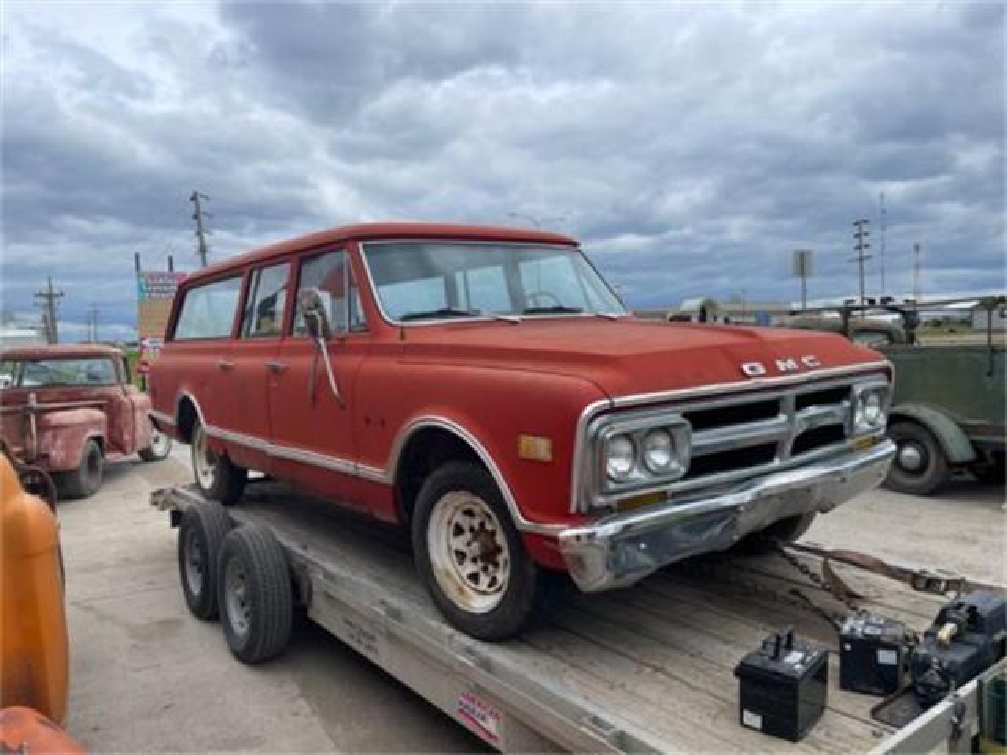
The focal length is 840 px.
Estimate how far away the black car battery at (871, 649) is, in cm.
281.6
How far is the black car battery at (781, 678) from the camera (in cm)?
257.6
